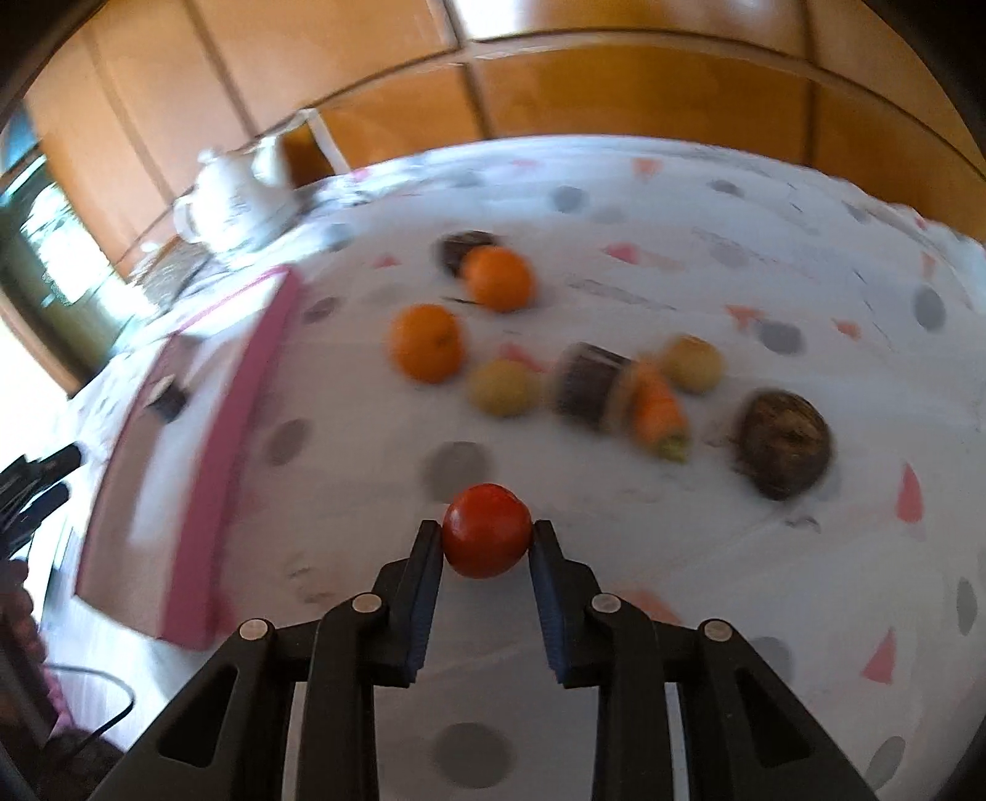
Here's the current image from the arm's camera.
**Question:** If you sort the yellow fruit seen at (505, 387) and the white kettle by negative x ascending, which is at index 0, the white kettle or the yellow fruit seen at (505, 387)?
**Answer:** the yellow fruit

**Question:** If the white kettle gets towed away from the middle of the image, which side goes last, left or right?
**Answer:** right

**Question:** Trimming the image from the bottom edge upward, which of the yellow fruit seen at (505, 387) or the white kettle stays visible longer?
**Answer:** the white kettle

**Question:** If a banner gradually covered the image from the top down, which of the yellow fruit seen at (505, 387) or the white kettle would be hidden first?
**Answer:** the white kettle

